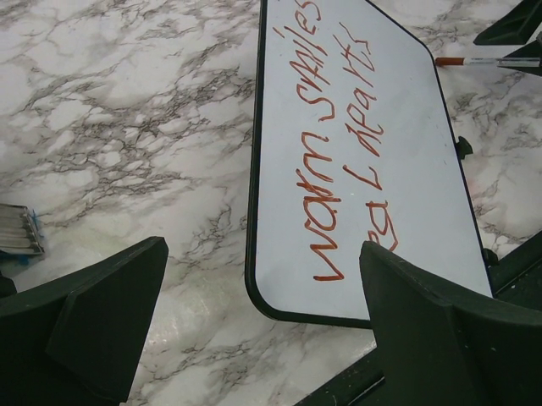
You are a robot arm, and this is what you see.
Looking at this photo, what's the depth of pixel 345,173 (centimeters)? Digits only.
28.2

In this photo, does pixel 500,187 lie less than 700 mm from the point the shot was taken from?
yes

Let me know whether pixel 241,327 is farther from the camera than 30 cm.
yes

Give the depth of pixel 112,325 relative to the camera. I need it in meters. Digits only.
0.101

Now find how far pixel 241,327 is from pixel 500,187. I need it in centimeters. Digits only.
38.6

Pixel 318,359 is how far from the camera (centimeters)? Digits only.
35.3

